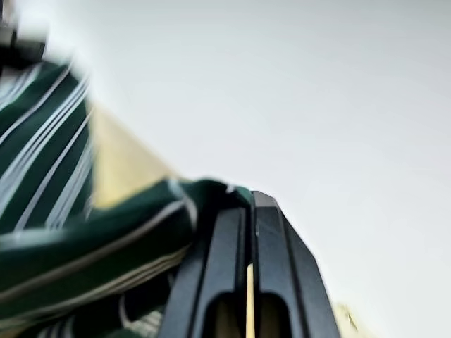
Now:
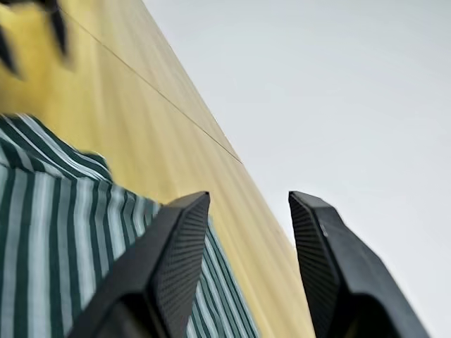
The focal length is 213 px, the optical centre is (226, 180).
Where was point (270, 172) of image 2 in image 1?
hidden
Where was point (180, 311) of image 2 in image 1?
on the gripper
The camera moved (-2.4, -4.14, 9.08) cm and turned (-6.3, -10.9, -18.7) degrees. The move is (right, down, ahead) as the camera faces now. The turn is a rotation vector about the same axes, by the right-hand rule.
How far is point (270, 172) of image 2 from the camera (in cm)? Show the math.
Same point in image 1: hidden, so can't triangulate
Depth ≈ 74.8 cm
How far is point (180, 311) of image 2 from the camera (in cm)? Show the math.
Same point in image 1: it moves with the camera, so can't triangulate
Depth ≈ 6.7 cm
